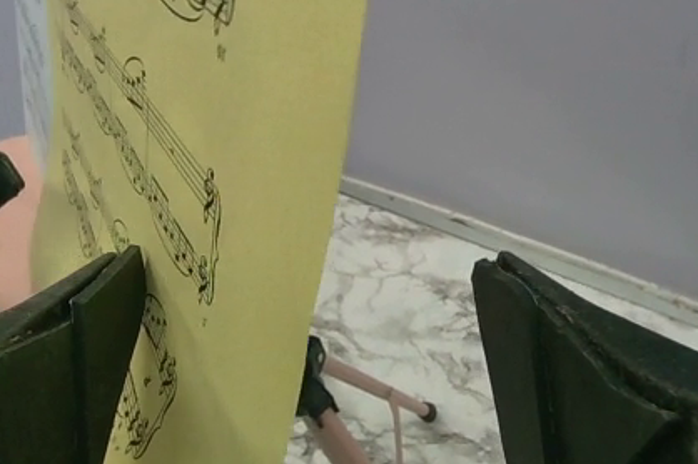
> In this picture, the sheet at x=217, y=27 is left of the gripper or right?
Left
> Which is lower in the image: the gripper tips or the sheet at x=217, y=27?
The gripper tips
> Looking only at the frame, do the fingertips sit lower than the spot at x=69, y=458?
No
